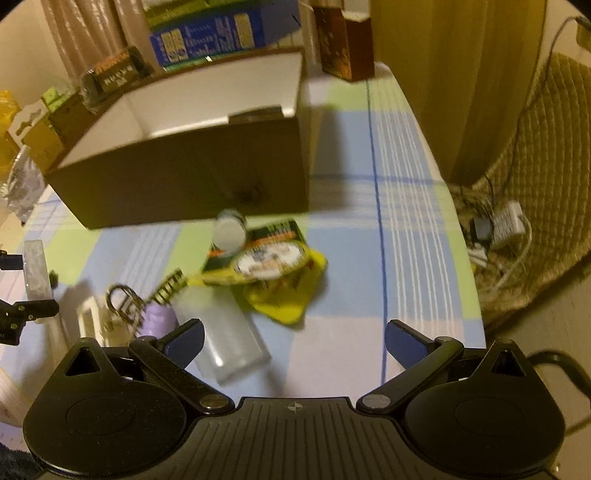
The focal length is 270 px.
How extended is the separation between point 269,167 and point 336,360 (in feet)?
0.556

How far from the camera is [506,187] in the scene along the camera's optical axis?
22.15 inches

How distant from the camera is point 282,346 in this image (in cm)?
21.4

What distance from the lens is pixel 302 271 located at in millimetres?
240

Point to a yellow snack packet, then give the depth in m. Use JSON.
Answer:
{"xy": [284, 288], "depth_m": 0.234}

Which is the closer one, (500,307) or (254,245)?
(254,245)

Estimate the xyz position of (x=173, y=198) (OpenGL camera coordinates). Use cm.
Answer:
(-12.7, 6.0, -26.4)

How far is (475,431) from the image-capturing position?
39 mm

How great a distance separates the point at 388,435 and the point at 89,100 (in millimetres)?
741

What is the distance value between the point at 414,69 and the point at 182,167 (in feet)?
1.932

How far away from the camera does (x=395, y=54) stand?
1.565 feet

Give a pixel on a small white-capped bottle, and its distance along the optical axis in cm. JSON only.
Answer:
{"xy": [229, 233], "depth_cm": 23.8}

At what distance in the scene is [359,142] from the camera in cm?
33.4

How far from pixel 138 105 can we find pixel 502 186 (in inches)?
34.30

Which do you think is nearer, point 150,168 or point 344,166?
point 150,168

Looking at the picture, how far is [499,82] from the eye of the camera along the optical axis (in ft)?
1.440

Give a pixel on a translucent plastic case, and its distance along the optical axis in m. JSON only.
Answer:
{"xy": [229, 340], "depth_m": 0.199}

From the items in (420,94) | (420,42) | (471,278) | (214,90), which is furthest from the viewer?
(420,94)

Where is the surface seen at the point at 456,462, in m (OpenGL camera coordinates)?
(0.030, -0.038, -0.033)

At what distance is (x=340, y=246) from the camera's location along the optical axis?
0.841ft

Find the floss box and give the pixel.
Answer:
[35, 270]
